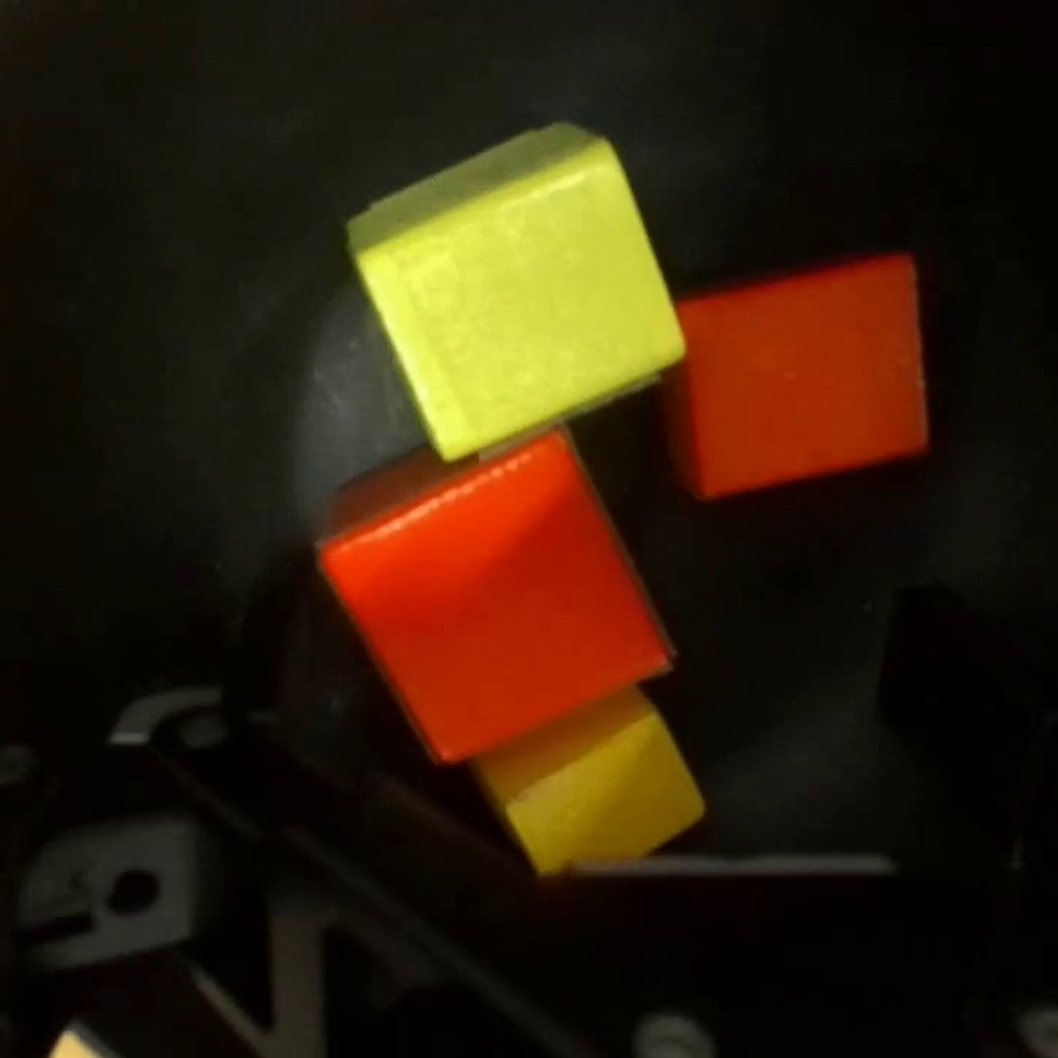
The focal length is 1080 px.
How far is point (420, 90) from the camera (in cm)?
14.5
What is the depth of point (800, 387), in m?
0.144
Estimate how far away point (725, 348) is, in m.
0.142
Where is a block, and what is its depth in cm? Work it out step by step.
Position in the image: (497, 595)
Edges: (367, 646), (613, 528)
Size in the image = sqrt((613 - 367)^2 + (646 - 528)^2) = 273 px
True size ≈ 3.6 cm
Depth = focal length * true size / size in the image = 1080 * 3.6 / 273 = 14.2 cm
